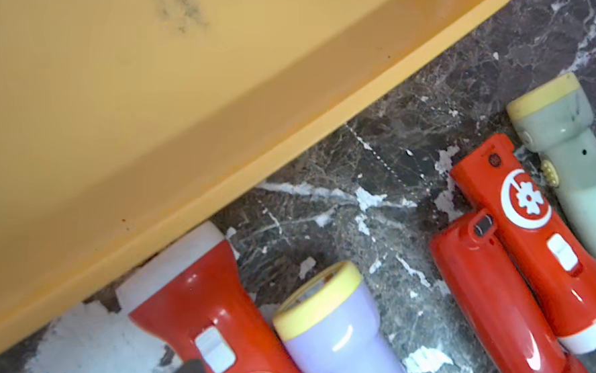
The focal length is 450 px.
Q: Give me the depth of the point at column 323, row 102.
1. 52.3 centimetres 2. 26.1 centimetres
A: 2. 26.1 centimetres
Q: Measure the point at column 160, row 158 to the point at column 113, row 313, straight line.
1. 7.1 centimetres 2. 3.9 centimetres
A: 1. 7.1 centimetres
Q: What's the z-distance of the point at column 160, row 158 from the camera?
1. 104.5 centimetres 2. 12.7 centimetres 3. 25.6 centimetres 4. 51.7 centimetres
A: 3. 25.6 centimetres
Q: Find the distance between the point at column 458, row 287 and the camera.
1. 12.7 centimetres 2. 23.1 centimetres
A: 2. 23.1 centimetres
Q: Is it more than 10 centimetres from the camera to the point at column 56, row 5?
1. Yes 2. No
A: 1. Yes
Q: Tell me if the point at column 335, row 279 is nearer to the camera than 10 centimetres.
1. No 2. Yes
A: 1. No
